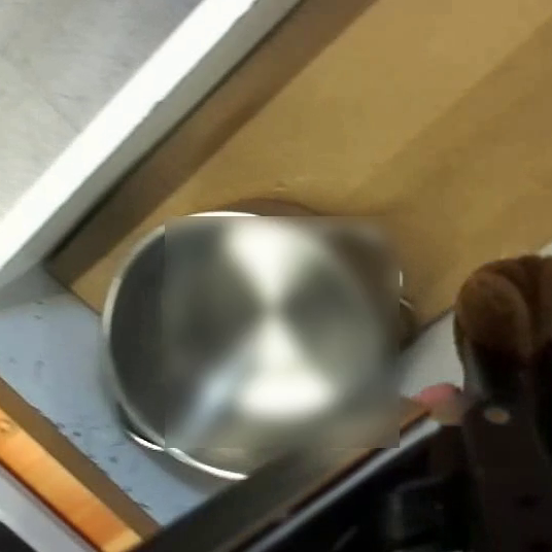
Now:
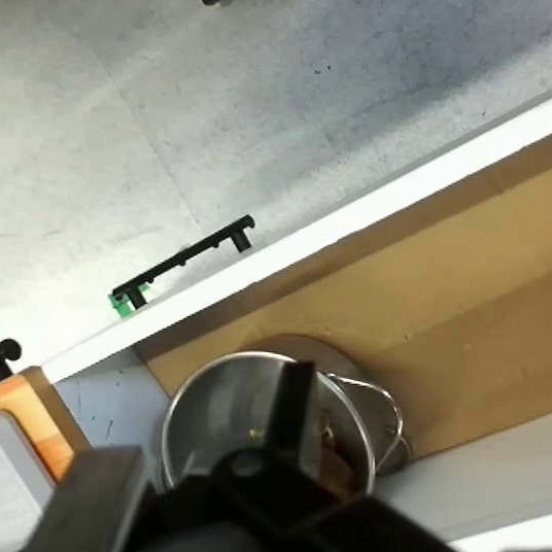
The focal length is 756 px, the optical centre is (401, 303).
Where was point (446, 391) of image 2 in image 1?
[443, 226]
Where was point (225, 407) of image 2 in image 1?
[176, 312]
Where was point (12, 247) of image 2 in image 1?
out of view
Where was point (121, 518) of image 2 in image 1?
on the gripper
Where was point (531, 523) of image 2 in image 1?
out of view
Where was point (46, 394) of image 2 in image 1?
out of view
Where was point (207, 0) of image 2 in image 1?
out of view
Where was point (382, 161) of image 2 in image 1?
hidden
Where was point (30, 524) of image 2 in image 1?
out of view
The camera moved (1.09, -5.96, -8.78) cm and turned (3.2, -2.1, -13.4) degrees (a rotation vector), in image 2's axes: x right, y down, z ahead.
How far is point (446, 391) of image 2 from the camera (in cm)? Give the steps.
Match in image 1: (443, 226)
Lens distortion: small
Corrected for the turn = (443, 226) rotated by (-3.2, 2.1, 13.4) degrees = (482, 283)
Parallax in y = 283 − 391 = -108 px
Pixels from centre = 283 − 303 = -20 px
Depth = (focal length × move down − pixels from centre × move ahead) ÷ parallax = (756 × (-5.96) − (-20) × (-8.78)) ÷ (-108) = (-4505.76 − 175.6) ÷ (-108) = -4681.36 ÷ (-108) = 43.3 cm
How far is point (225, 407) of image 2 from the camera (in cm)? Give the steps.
Match in image 1: (176, 312)
Lens distortion: small
Corrected for the turn = (176, 312) rotated by (-3.2, 2.1, 13.4) degrees = (205, 305)
Parallax in y = 305 − 407 = -102 px
Pixels from centre = 305 − 303 = 2 px
Depth = (focal length × move down − pixels from centre × move ahead) ÷ parallax = (756 × (-5.96) − 2 × (-8.78)) ÷ (-102) = (-4505.76 − (-17.56)) ÷ (-102) = -4488.2 ÷ (-102) = 44.0 cm
